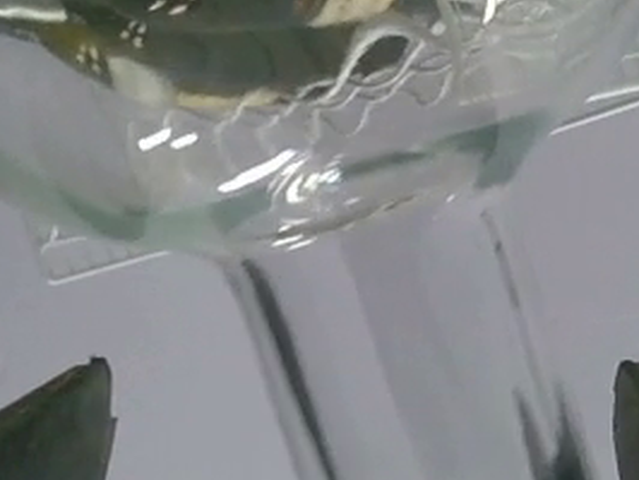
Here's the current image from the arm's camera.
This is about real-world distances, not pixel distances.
- Next, the distance between pixel (212,346) and pixel (126,382).
- The distance is about 8.6 cm.
- What is the distance between the camera and pixel (212,346)?
- The depth is 78.3 cm.
- For this image, determine the depth of pixel (10,366).
- Roughly 66.4 cm.
- please estimate depth for pixel (592,330)
- Maybe 70.8 cm.
- Work out how far pixel (15,308) is from the camera's viewpoint.
- Roughly 67.4 cm from the viewpoint.
- Give me the range from the camera to pixel (224,330).
- About 79.6 cm from the camera.
